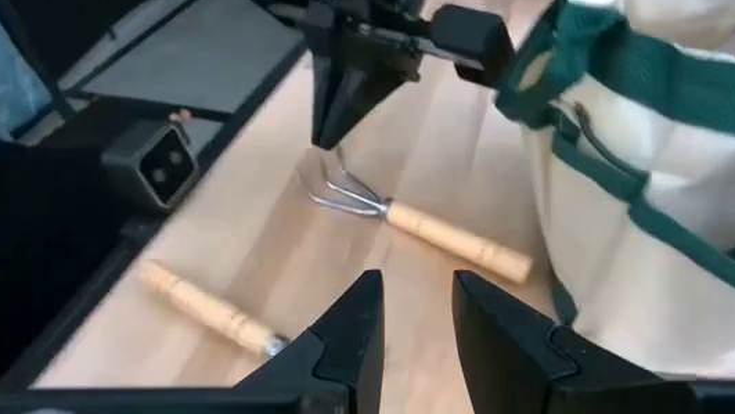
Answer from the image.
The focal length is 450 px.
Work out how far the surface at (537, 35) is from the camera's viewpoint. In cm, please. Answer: around 18.6 cm
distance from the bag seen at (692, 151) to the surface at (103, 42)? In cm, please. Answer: around 279.2 cm
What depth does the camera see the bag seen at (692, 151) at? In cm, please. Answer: around 13.5 cm
